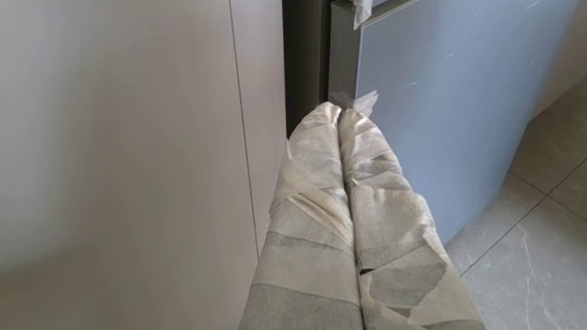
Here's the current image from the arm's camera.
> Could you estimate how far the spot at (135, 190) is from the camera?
0.557 meters.
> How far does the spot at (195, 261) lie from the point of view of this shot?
0.714 meters from the camera.
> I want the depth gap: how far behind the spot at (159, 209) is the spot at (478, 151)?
The spot at (478, 151) is 0.395 meters farther back.
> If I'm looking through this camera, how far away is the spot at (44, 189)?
Maybe 0.477 meters.
